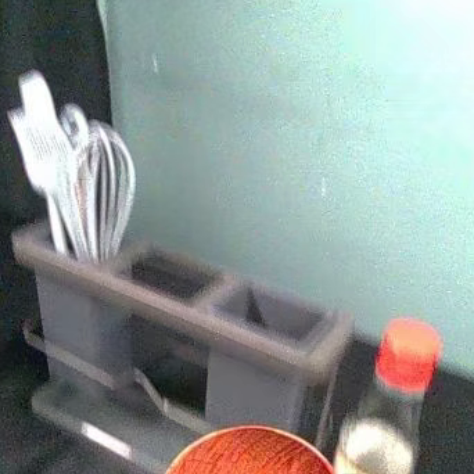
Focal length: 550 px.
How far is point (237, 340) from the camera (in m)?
0.30
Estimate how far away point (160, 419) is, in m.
0.45
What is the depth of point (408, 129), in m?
0.76
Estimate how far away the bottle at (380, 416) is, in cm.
30.5
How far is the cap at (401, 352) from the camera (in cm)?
27.5
